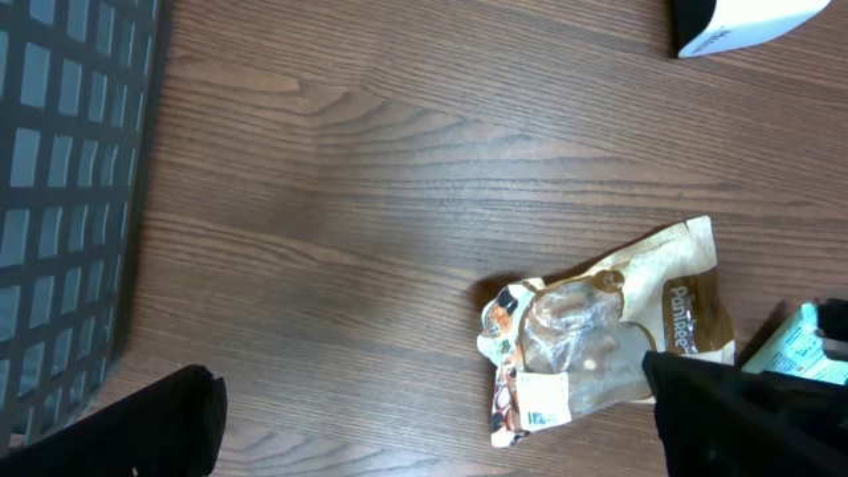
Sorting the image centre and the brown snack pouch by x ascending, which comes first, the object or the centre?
The centre

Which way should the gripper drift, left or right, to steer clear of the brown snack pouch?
Left

